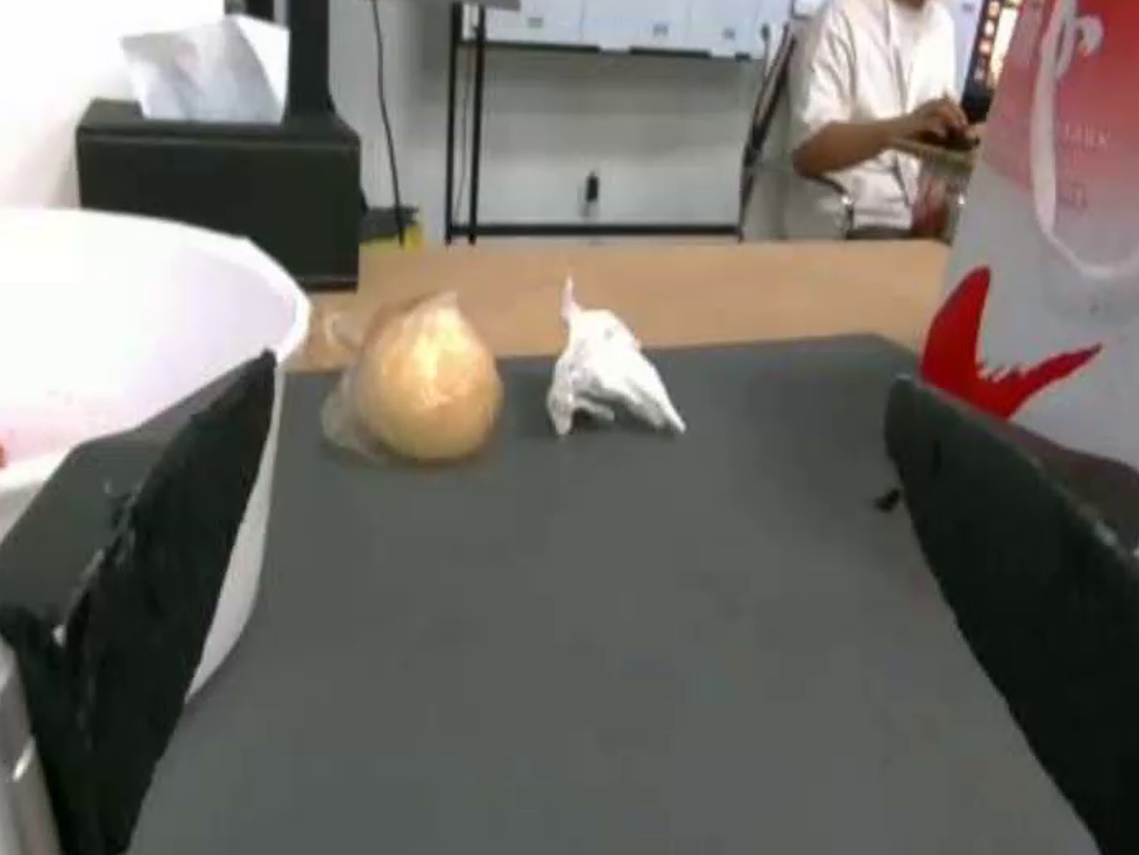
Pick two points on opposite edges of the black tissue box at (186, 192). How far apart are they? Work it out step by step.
Real size ≈ 19.9 cm
Opposite edges: (80, 185), (360, 204)
Size in the image = √((360 − 80)² + (204 − 185)²) = 281 px
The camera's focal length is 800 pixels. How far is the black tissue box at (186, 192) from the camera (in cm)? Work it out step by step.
Distance from the camera = focal length × real size / size in the image = 800 × 19.9 / 281 = 56.7 cm
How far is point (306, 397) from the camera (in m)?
0.48
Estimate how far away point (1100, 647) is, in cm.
8.5
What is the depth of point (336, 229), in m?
0.63
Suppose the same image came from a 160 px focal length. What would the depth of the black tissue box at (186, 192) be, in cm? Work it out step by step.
Distance from the camera = focal length × real size / size in the image = 160 × 19.9 / 281 = 11.3 cm
